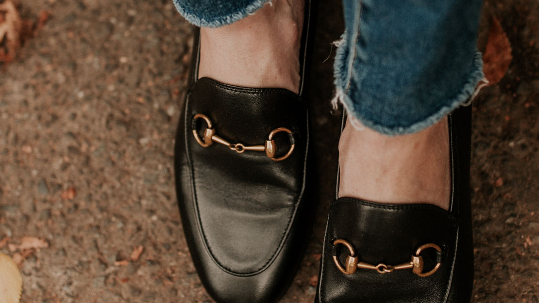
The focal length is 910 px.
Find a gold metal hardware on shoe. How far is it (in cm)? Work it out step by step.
Position in the image: (386, 267)
Endpoints: (333, 259), (439, 263)
Size in the image = √((439 - 333)² + (263 - 259)²) = 106 px
True size ≈ 5.7 cm
Distance = focal length · true size / size in the image = 910 · 5.7 / 106 = 48.9 cm
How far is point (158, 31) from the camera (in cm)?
65.9
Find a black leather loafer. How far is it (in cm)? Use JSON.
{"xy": [248, 167], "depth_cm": 53.5}
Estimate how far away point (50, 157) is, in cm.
62.9
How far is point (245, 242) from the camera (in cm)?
53.3
